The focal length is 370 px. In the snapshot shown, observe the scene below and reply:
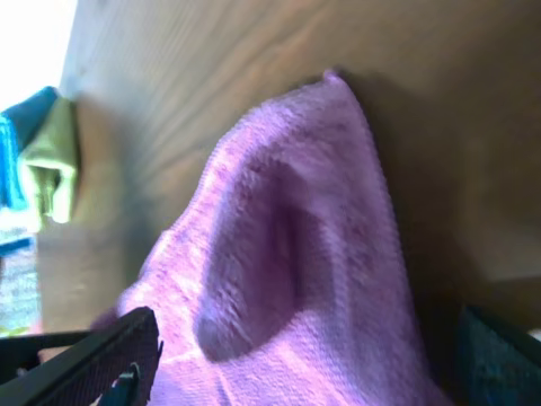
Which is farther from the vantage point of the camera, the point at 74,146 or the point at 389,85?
the point at 74,146

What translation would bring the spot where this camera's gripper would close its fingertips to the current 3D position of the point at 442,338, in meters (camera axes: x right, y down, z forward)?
(0.038, 0.002, 0.000)

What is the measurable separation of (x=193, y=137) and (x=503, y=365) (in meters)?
0.186

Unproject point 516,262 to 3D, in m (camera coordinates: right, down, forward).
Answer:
(0.057, 0.014, 0.079)

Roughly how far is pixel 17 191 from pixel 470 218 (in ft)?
1.725

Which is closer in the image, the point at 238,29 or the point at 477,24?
the point at 477,24

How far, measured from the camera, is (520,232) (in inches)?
3.09

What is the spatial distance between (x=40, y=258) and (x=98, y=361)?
959mm

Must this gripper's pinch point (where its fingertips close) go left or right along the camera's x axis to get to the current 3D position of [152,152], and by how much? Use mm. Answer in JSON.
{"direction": "left", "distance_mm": 91}

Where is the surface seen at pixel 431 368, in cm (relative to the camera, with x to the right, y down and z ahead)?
(4.4, 4.6, 9.7)

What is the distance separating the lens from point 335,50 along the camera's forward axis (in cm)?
12.2

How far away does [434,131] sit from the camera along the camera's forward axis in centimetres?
9.4

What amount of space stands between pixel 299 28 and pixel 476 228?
97mm

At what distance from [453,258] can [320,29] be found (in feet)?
0.293

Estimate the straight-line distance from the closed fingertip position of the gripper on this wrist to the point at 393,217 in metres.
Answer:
0.042

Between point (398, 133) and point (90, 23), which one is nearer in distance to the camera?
point (398, 133)

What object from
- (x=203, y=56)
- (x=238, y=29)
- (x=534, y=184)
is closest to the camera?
(x=534, y=184)

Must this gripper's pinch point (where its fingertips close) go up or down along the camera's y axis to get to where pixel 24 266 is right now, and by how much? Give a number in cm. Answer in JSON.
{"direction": "down", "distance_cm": 13.7}

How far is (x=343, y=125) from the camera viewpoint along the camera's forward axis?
0.103m

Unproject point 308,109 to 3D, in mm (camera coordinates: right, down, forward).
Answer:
(11, -27, 105)

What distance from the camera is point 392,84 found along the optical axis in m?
0.104

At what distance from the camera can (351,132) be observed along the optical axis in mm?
103

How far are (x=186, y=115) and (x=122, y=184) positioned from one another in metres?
0.139

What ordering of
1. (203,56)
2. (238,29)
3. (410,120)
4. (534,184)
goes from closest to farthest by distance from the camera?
(534,184) → (410,120) → (238,29) → (203,56)

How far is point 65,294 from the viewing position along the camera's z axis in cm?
59.7

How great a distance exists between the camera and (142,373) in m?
0.090

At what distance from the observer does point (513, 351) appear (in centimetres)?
6.5
